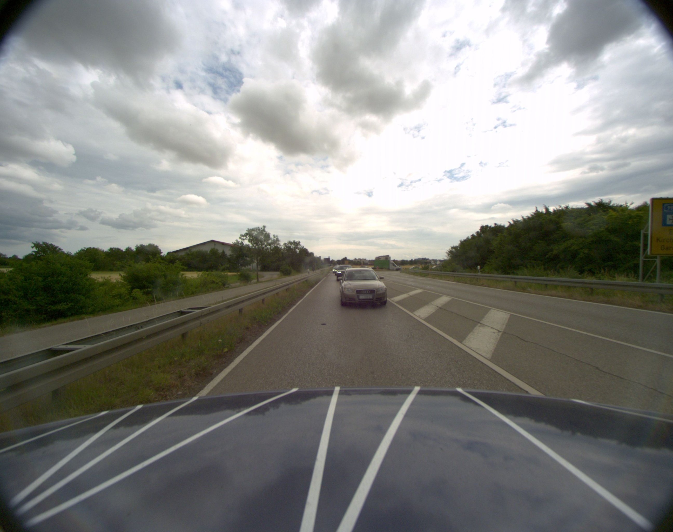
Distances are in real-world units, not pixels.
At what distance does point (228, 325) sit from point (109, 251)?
269ft

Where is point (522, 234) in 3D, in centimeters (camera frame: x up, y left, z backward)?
(310, -1682, -2156)

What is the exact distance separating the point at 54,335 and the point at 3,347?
2.97 feet

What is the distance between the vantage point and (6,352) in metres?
5.04

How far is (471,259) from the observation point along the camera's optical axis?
3267cm

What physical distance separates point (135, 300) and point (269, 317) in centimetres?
756

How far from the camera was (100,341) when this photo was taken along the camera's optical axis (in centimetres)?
566

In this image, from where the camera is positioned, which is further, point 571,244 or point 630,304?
point 571,244

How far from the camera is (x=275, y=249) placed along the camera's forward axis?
2819cm

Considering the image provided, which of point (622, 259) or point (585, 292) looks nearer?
point (585, 292)

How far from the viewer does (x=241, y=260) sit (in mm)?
63984

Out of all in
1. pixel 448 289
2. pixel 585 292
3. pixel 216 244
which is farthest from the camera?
pixel 216 244

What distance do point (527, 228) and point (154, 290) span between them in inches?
1146

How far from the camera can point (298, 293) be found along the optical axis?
511 inches

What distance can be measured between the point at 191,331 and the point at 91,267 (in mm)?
8665

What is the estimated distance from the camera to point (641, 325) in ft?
19.1

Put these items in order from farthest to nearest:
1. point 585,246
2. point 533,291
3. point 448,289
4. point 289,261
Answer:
point 289,261 → point 585,246 → point 448,289 → point 533,291

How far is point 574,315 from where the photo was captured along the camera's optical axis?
7.10 m

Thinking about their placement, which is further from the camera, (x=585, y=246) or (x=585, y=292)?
(x=585, y=246)

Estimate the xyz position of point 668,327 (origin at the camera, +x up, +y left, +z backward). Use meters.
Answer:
(-1.41, -7.96, -5.69)

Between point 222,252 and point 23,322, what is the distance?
61.4 m

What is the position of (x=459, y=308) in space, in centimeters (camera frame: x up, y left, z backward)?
(-145, -444, -863)

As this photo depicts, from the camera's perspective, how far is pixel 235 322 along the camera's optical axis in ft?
19.9
